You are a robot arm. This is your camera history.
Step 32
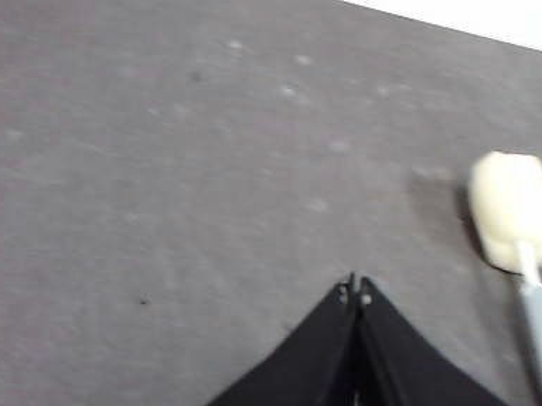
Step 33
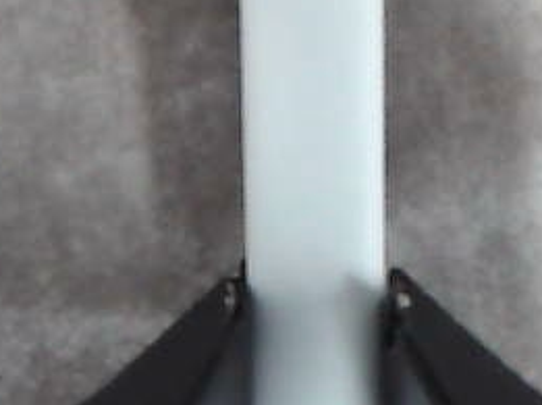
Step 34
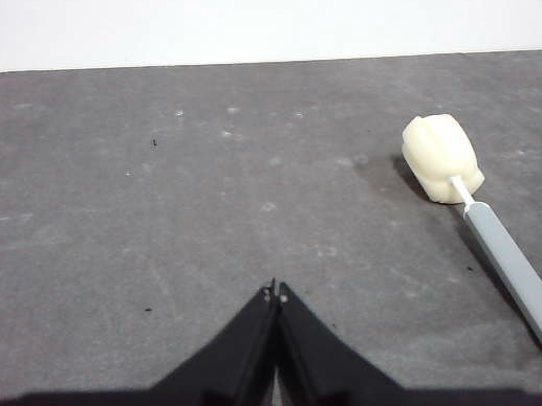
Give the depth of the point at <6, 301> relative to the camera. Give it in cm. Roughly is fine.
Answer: 30 cm
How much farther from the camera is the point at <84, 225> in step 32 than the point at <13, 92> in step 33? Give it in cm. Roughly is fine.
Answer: 23 cm
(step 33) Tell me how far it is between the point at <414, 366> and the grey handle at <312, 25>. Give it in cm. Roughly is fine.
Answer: 4 cm
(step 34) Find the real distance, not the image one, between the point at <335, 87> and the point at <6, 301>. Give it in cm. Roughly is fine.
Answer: 49 cm
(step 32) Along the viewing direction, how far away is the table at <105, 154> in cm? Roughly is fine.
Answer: 42 cm
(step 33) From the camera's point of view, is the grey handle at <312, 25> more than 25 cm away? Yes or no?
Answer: No
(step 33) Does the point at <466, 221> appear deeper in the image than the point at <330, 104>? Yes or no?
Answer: Yes
